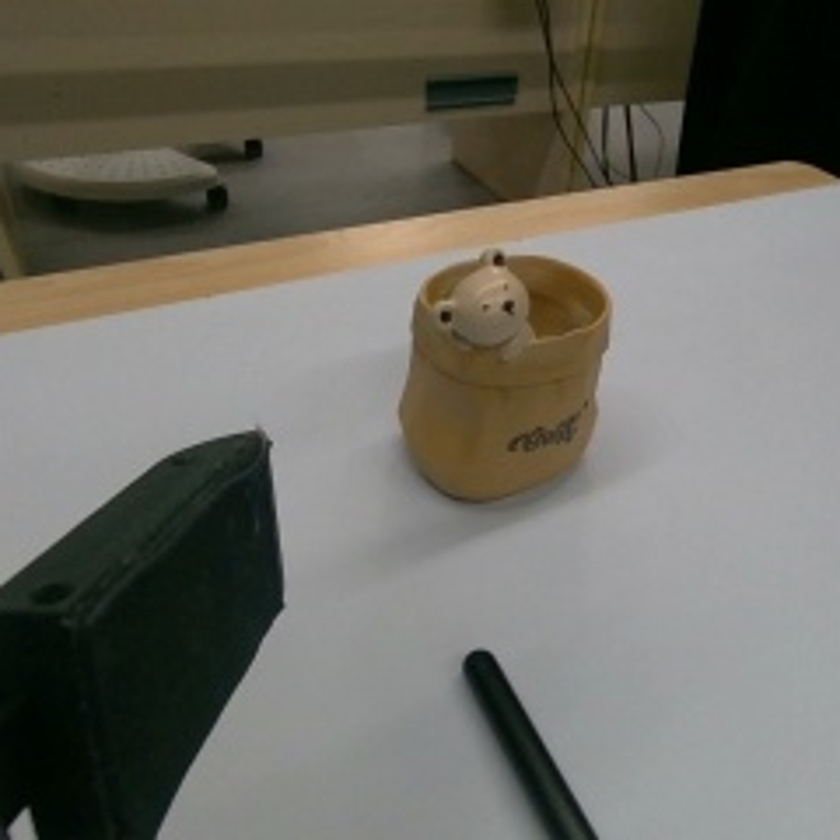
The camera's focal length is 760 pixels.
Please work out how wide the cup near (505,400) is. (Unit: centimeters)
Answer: About 7.5 cm across.
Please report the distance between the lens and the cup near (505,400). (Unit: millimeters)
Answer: It's roughly 287 mm from the lens.
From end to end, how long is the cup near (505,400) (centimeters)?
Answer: Around 10.5 cm long.
